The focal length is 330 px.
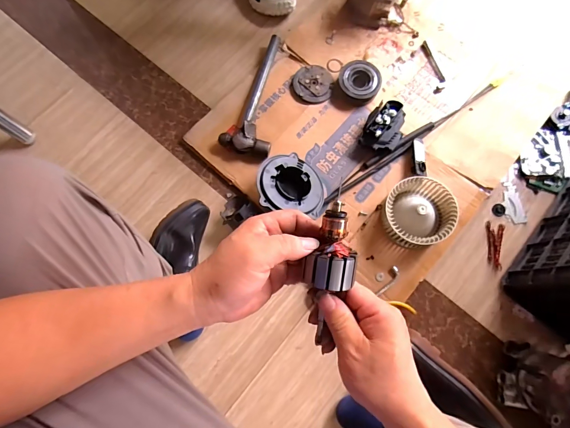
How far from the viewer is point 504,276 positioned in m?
0.745

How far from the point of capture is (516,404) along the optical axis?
651mm

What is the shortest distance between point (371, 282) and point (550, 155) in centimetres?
53.9

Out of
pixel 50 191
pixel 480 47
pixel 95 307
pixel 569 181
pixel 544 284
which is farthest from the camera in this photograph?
pixel 480 47

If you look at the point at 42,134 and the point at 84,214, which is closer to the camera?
the point at 84,214

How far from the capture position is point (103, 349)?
25.9 centimetres

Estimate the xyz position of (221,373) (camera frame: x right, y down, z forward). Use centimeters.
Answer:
(-13.3, 33.5, 69.0)

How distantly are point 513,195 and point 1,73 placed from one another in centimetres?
131.4

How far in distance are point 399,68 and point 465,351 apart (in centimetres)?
70.0

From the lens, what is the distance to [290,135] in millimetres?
810

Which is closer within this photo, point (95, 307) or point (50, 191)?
point (95, 307)

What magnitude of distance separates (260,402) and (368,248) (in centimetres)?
39.7

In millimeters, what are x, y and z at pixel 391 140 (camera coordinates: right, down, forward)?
(244, -169, 763)

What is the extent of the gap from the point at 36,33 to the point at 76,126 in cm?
35.5

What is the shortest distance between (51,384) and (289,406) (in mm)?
531

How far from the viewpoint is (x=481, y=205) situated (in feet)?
2.566

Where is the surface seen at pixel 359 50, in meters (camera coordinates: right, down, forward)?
(0.198, -0.433, 0.874)

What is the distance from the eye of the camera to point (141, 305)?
0.266 meters

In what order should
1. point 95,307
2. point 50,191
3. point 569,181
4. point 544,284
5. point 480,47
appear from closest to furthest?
point 95,307
point 50,191
point 544,284
point 569,181
point 480,47

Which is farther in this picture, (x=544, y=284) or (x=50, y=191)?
(x=544, y=284)

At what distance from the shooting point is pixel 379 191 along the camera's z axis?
77.1 cm

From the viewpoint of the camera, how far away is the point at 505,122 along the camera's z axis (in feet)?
2.599

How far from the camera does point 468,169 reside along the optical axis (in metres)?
0.774
